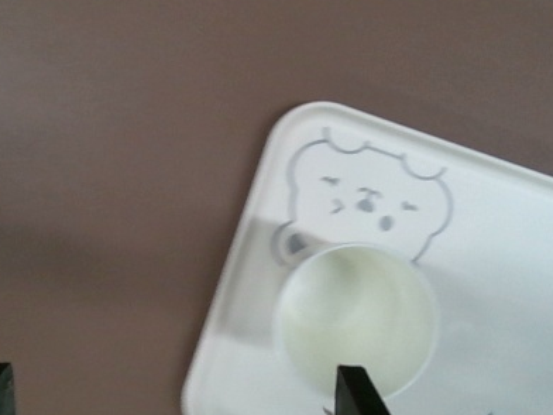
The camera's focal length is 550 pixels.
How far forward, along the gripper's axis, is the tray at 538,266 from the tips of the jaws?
about 0.172 meters
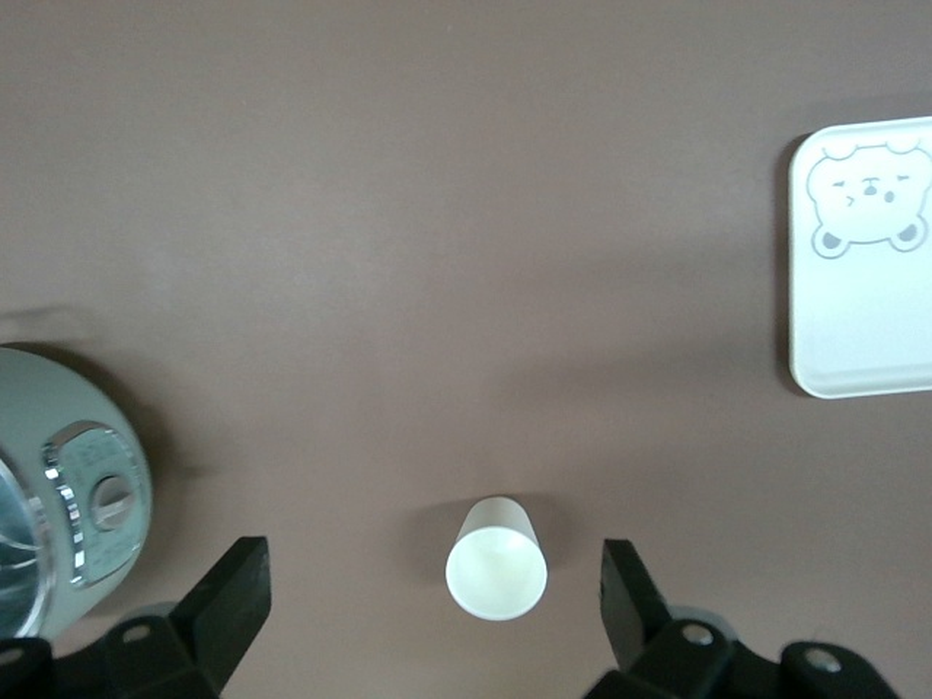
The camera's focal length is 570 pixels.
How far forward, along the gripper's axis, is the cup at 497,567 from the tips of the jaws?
about 0.258 meters
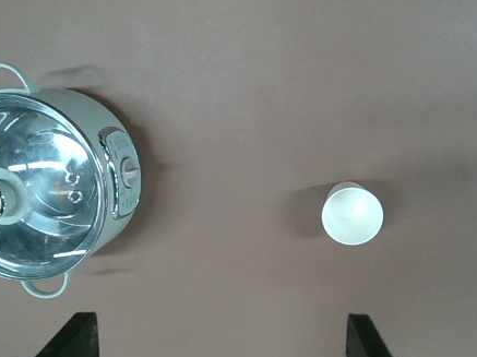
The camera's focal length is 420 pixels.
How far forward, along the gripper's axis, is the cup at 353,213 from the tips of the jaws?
about 0.380 meters
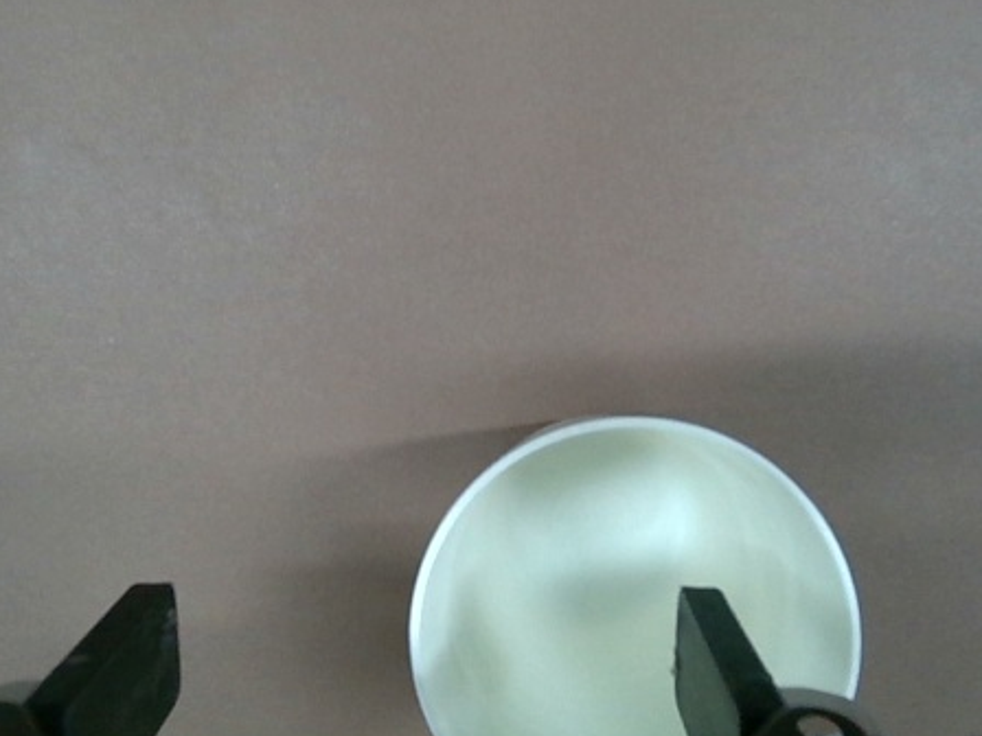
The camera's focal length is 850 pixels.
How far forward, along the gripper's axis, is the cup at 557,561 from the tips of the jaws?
about 0.062 meters
